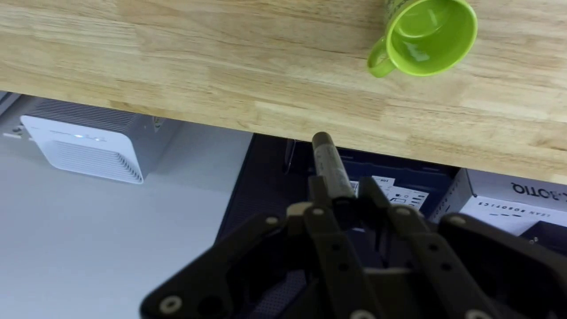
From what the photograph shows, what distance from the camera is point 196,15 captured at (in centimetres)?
45.2

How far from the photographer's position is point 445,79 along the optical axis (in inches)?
18.12

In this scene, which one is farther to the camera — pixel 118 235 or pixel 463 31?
pixel 118 235

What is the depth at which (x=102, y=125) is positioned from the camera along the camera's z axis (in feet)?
3.093

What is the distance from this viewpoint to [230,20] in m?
0.449

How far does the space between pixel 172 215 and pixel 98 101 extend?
0.568 m

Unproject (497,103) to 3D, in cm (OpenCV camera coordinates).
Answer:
(31.0, -8.4, 47.4)

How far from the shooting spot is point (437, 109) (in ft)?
1.632

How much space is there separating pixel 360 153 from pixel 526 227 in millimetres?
477

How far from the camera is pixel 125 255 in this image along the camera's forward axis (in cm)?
99.5

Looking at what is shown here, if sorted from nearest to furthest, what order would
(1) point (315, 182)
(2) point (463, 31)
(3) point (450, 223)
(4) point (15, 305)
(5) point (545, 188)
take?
(3) point (450, 223) < (1) point (315, 182) < (2) point (463, 31) < (5) point (545, 188) < (4) point (15, 305)

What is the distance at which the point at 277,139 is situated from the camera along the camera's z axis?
4.102 ft

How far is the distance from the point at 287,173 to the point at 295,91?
2.099 ft

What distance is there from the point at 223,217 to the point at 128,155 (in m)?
0.354

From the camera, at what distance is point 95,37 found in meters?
0.502

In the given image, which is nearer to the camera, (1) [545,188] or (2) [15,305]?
(1) [545,188]

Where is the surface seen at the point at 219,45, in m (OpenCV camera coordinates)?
(-0.096, -0.170, 0.479)

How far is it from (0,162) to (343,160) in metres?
1.196

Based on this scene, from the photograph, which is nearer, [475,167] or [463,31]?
[463,31]

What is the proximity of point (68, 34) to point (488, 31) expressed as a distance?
0.600 m

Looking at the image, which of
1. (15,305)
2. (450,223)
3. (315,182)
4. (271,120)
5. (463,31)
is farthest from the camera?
(15,305)

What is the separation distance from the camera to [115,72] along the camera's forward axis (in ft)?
1.780

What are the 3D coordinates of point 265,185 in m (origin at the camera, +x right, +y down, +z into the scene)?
(-0.069, 0.087, 1.129)
